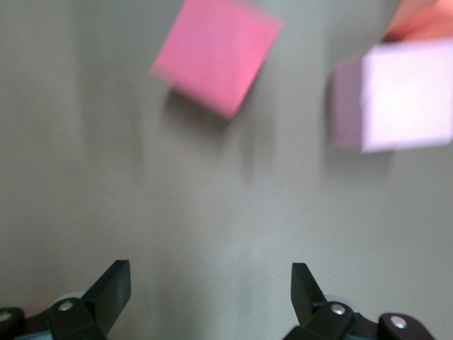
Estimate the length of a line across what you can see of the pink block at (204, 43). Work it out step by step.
Physical size: about 6.0 cm
Edge pixels: (172, 27), (257, 71)
Size in the image = sqrt((257 - 172)^2 + (71 - 27)^2) = 96 px
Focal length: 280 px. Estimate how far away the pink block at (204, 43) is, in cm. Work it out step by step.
Depth = focal length * physical size / size in the image = 280 * 6.0 / 96 = 17.5 cm
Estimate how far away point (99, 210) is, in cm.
24.8
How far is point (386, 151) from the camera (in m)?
0.242
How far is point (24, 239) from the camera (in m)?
0.251
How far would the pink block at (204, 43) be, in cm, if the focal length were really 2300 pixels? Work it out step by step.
Depth = focal length * physical size / size in the image = 2300 * 6.0 / 96 = 143.8 cm
